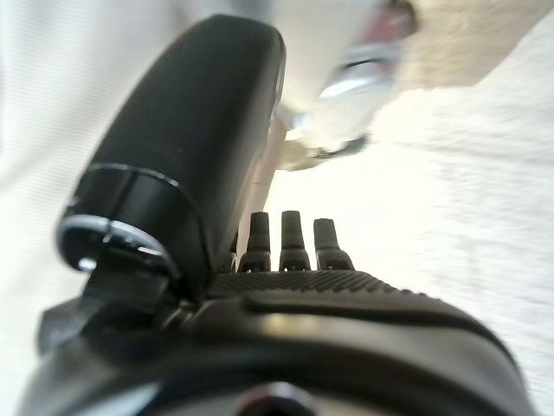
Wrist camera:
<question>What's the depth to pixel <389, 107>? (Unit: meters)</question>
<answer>0.524 m</answer>
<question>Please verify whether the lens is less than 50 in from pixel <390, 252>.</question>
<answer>Yes</answer>
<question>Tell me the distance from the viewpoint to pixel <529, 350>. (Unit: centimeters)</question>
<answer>45.2 cm</answer>
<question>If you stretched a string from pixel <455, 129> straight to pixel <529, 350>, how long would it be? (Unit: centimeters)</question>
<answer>41.4 cm</answer>
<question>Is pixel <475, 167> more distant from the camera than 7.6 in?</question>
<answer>Yes</answer>
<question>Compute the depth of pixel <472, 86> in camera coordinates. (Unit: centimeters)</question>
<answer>46.7 cm</answer>
